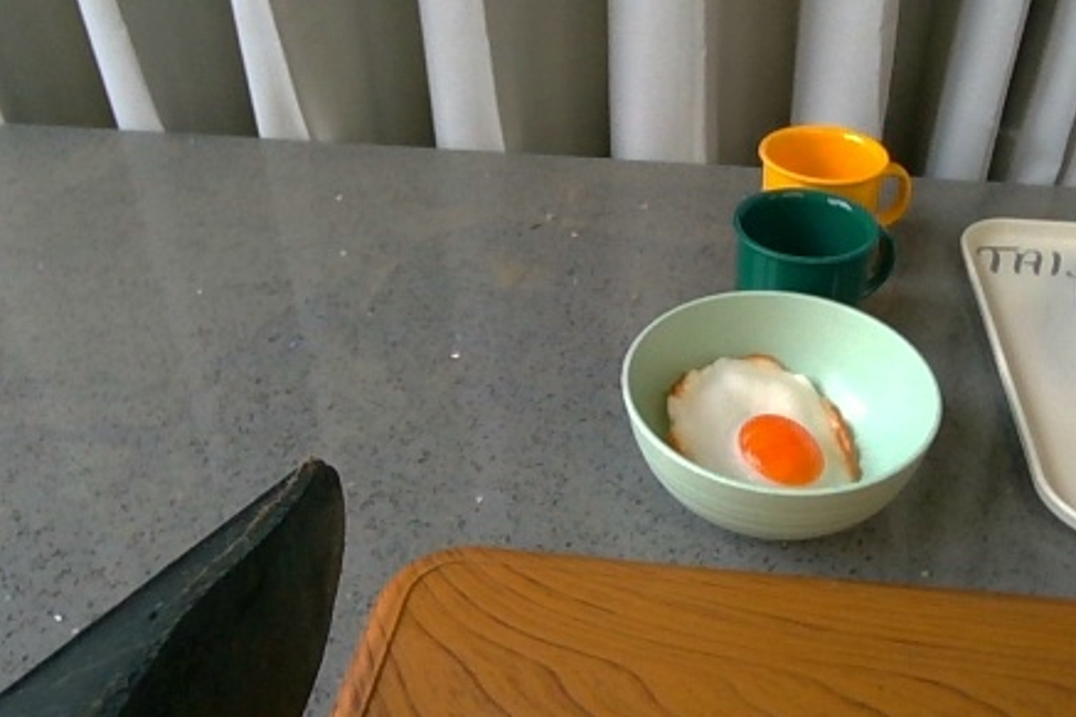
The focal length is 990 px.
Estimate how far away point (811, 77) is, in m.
0.677
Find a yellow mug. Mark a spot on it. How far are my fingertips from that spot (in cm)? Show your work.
Where the fingertips would meet: at (727, 498), depth ≈ 10.2 cm
Yellow mug: at (831, 158), depth ≈ 61.4 cm
Forward = object depth - fingertip depth = 61.4 - 10.2 = 51.2 cm
Right of the fingertips ≈ 11.0 cm
Down from the fingertips ≈ -10.4 cm
Distance = √(forward² + right² + down²) = √(51.2² + 11.0² + (-10.4)²) = 53.4 cm
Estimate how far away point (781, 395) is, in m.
0.450
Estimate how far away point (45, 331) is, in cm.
52.9
